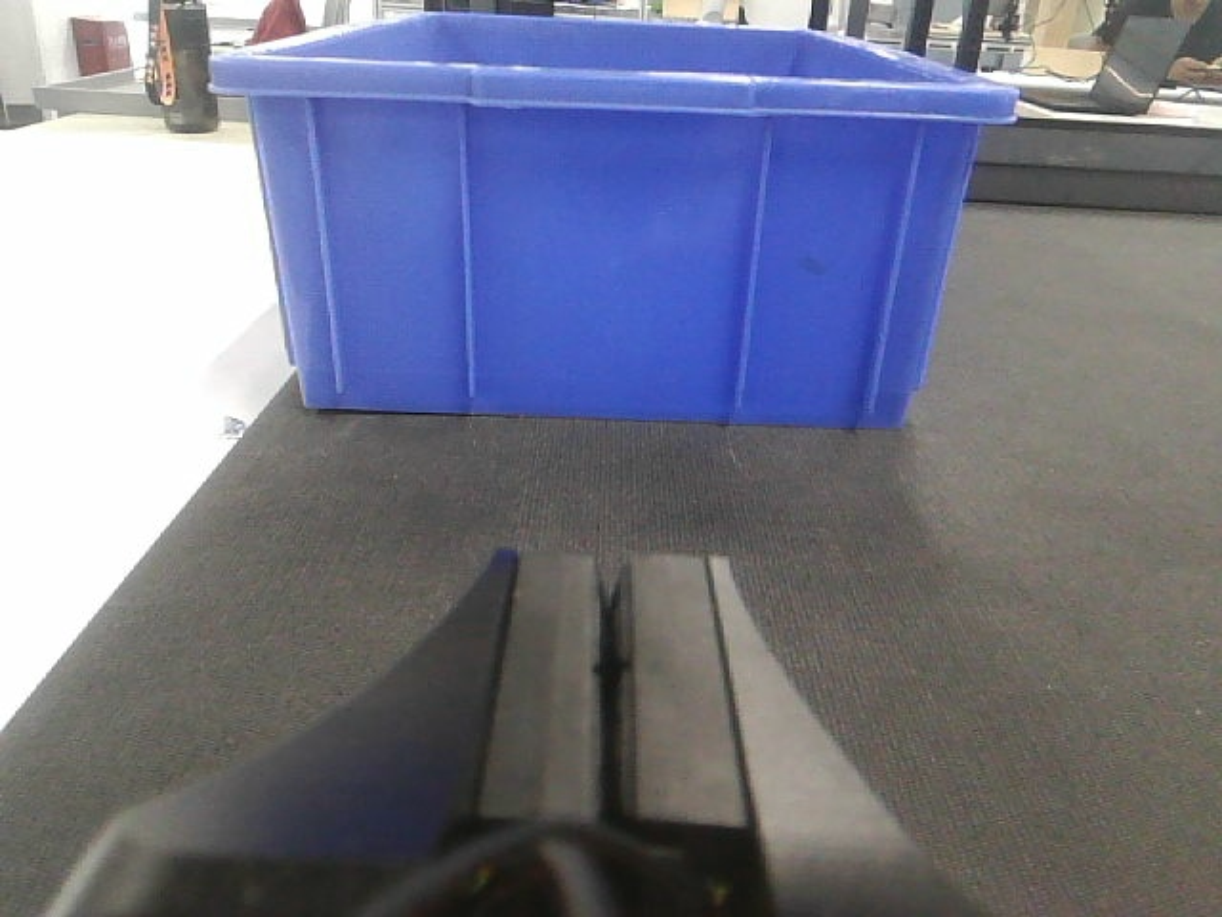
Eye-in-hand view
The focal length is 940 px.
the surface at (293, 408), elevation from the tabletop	0.0 cm.
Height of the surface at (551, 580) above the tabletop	14.5 cm.
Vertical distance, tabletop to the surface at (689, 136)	14.7 cm.
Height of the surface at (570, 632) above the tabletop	14.6 cm.
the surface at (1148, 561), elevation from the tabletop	0.0 cm.
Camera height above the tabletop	20.5 cm.
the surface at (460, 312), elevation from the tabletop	6.2 cm.
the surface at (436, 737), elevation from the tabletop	15.0 cm.
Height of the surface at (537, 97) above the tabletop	16.2 cm.
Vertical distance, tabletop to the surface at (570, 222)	10.7 cm.
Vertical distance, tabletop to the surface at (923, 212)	11.5 cm.
